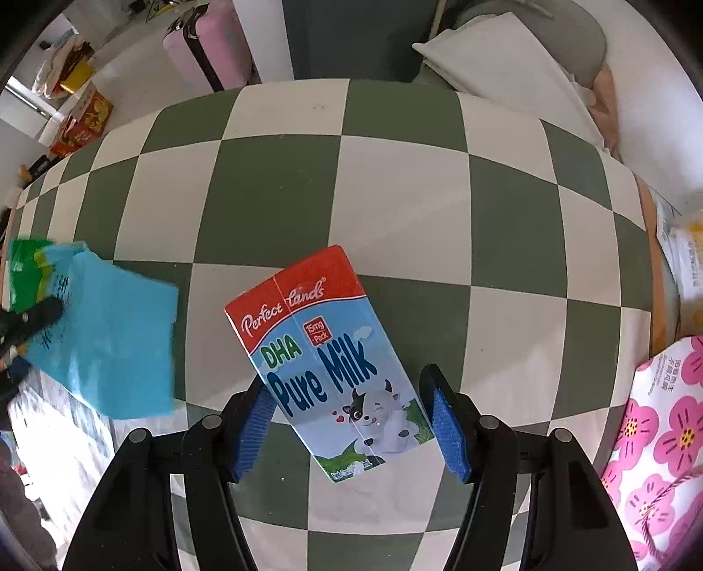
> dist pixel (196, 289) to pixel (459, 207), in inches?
Close to 5.8 inches.
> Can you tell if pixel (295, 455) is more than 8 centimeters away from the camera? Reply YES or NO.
YES
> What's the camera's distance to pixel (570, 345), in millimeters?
Roughly 121 millimeters.
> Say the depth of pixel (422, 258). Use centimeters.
It's roughly 12.7 centimeters from the lens.
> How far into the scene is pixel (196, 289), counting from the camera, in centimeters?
Roughly 13.0 centimeters from the viewpoint.
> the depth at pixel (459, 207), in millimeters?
127 millimeters.
